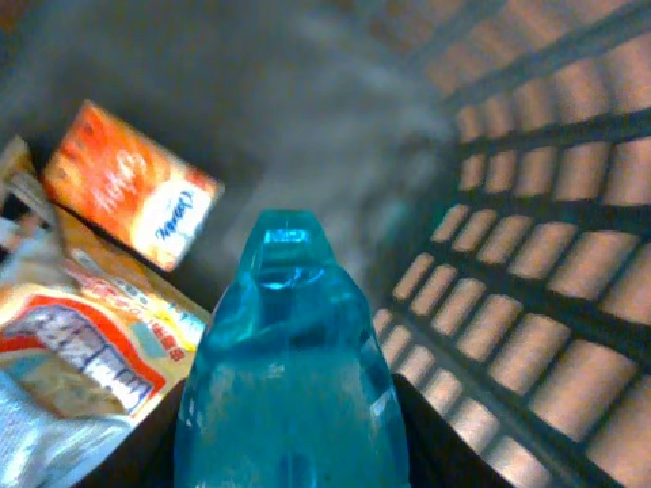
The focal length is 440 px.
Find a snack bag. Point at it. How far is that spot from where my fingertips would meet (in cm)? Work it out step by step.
Where the fingertips would meet: pixel (292, 400), depth ~ 9.5 cm
Snack bag: pixel (115, 178), depth ~ 21.2 cm
Ahead = object depth - fingertip depth = 21.2 - 9.5 = 11.7 cm
Right of the fingertips ~ -8.6 cm
Down from the fingertips ~ -6.6 cm
Total distance = sqrt(ahead**2 + right**2 + down**2) = sqrt(11.7**2 + (-8.6)**2 + (-6.6)**2) = 16.0 cm
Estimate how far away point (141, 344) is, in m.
0.21
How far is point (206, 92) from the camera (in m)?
0.24
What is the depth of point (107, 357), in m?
0.21
